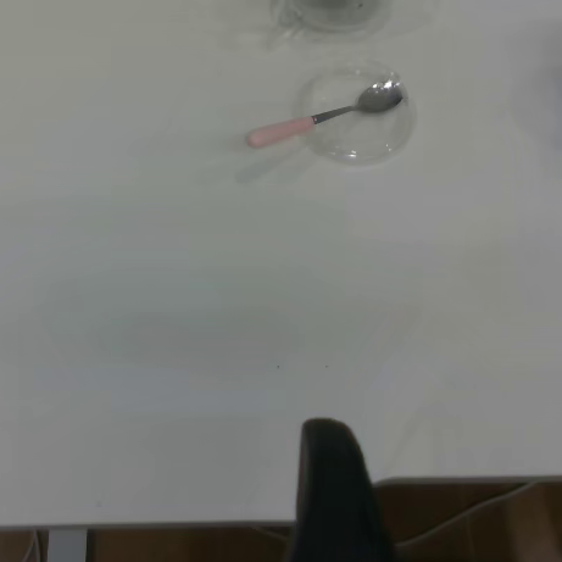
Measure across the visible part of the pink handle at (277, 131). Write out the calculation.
Real size ≈ 5.4 cm
Opposite edges: (247, 142), (312, 120)
Apparent size = √((312 - 247)² + (142 - 120)²) = 69 px
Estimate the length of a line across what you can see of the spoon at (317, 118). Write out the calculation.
Real size ≈ 12.8 cm
Opposite edges: (246, 142), (401, 90)
Apparent size = √((401 - 246)² + (142 - 90)²) = 163 px
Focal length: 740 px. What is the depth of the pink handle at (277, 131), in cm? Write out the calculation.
Distance from the camera = focal length · real size / apparent size = 740 · 5.4 / 69 = 57.9 cm
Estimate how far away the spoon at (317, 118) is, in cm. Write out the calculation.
Distance from the camera = focal length · real size / apparent size = 740 · 12.8 / 163 = 58.1 cm
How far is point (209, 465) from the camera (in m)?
0.46
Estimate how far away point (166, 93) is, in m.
0.58
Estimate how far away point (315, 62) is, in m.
0.59
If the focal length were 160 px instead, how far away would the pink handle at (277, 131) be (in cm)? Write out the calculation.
Distance from the camera = focal length · real size / apparent size = 160 · 5.4 / 69 = 12.5 cm
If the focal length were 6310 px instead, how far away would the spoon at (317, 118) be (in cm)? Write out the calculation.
Distance from the camera = focal length · real size / apparent size = 6310 · 12.8 / 163 = 495.5 cm
